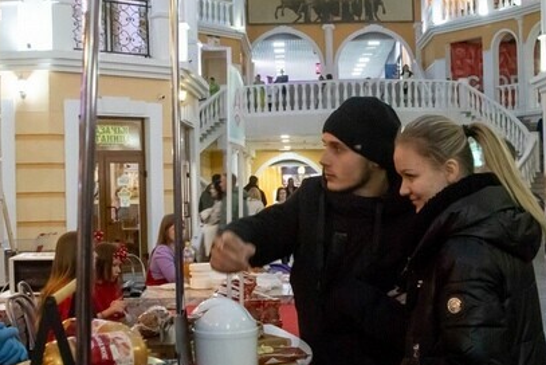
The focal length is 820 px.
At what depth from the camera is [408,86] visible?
20.6 meters

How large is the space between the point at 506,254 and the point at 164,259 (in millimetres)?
3954

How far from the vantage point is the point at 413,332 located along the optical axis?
84.5 inches

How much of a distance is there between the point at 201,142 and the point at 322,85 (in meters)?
4.60

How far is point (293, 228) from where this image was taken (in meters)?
2.70

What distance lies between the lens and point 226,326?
7.29ft

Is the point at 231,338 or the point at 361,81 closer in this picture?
the point at 231,338

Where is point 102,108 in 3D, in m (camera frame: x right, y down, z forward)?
(-2.71, -1.18, 12.95)

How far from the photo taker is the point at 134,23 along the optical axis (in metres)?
13.5

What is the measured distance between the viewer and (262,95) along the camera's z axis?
69.8 feet

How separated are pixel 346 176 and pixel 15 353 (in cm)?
113

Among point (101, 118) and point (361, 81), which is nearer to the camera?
point (101, 118)

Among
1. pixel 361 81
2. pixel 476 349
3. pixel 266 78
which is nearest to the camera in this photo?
pixel 476 349

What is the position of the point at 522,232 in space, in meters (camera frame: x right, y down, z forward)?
(0.63, 0.13, 2.08)

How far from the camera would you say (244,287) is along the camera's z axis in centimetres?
416

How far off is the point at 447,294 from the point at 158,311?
156 centimetres

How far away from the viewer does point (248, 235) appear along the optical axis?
268 centimetres

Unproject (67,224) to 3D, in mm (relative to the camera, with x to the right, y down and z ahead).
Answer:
(-2965, 612, 11704)

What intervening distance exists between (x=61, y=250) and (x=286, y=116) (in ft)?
56.5

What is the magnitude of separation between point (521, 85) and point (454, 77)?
287 cm

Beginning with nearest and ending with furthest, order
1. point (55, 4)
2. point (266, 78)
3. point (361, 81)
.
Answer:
point (55, 4), point (361, 81), point (266, 78)

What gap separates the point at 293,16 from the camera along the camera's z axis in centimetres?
3198
